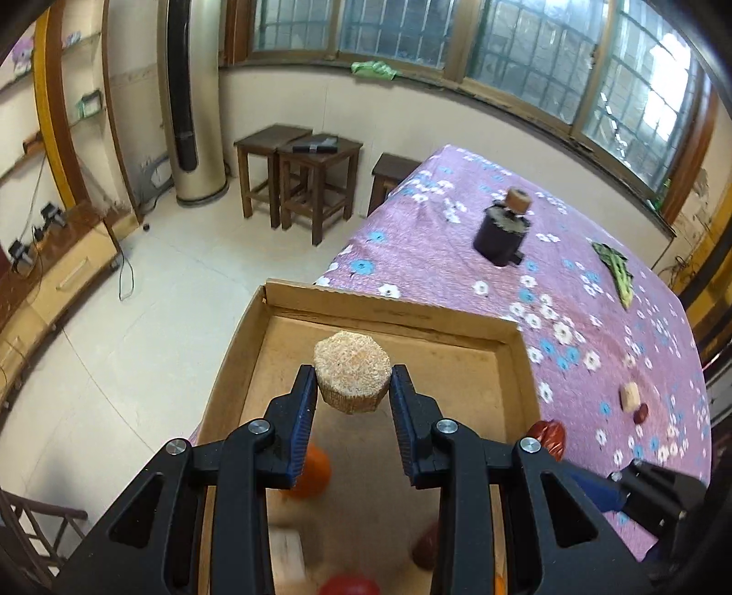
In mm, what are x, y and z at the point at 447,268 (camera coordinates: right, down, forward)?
(101, -34, 287)

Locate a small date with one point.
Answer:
(641, 412)

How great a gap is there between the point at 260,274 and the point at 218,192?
2.721 feet

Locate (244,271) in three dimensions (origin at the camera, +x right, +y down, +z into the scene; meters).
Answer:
(-0.505, -0.137, 1.259)

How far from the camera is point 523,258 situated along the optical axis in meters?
0.311

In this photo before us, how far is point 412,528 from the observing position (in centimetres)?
12.8

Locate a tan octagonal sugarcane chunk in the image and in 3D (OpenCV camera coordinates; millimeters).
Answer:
(352, 371), at (0, 28, 108)

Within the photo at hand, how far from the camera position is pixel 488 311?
263 mm

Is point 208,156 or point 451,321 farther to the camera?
point 208,156

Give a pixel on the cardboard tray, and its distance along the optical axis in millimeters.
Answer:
(394,313), 201 millimeters

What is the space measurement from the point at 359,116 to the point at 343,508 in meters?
1.462

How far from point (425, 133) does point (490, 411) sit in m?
1.282

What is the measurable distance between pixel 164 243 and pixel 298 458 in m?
1.653

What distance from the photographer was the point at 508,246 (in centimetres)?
29.4

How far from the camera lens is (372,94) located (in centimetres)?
107.0

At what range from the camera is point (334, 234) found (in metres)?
1.499

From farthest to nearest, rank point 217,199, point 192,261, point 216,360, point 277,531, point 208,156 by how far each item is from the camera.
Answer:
point 217,199 > point 208,156 > point 192,261 > point 216,360 > point 277,531

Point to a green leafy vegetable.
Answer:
(616,272)

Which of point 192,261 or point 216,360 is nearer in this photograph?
point 216,360

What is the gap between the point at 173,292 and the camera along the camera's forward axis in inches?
44.28

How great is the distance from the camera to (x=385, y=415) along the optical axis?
0.579 feet
